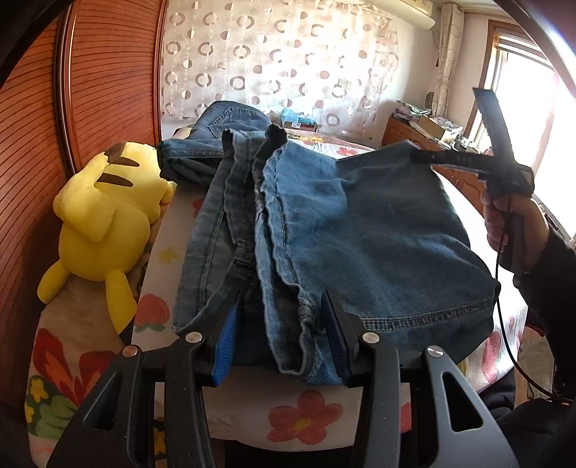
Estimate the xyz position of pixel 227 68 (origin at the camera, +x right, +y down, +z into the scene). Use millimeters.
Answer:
(-451, -1424, 1367)

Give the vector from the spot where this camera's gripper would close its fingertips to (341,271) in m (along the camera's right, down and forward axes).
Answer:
(0.036, -0.017, 0.002)

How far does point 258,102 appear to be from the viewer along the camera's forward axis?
63.98 inches

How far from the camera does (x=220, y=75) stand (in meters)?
1.400

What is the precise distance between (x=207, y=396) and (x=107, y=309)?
1.070ft

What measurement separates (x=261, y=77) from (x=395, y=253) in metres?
1.926

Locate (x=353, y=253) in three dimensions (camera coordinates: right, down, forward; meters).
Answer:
(0.047, 0.007, 0.143)

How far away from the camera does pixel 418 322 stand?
109 millimetres

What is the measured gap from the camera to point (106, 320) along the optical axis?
0.280 meters

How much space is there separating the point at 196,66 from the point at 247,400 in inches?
81.32

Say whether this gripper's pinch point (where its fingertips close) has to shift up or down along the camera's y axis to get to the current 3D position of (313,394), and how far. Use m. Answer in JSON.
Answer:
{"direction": "down", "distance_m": 0.063}

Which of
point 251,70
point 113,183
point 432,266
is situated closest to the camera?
point 432,266

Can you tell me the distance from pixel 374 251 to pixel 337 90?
2.014m

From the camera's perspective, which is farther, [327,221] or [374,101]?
[374,101]

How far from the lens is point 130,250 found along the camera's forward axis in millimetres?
363

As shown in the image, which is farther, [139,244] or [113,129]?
[113,129]

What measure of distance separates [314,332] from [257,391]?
0.191 feet

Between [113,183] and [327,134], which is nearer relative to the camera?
[113,183]

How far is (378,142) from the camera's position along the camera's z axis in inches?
76.12

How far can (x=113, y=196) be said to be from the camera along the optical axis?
1.129 ft

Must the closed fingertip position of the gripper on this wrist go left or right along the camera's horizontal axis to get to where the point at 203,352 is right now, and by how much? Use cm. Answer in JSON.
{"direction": "left", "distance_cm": 2.8}

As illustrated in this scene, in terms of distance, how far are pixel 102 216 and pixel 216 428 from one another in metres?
0.372

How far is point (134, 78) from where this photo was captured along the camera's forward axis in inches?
22.32

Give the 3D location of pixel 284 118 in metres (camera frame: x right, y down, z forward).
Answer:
(0.019, -1.063, 1.694)

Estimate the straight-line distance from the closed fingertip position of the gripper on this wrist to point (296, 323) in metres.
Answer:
0.026

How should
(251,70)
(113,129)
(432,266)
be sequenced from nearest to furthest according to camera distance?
(432,266), (113,129), (251,70)

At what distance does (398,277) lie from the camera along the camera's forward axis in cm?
13.2
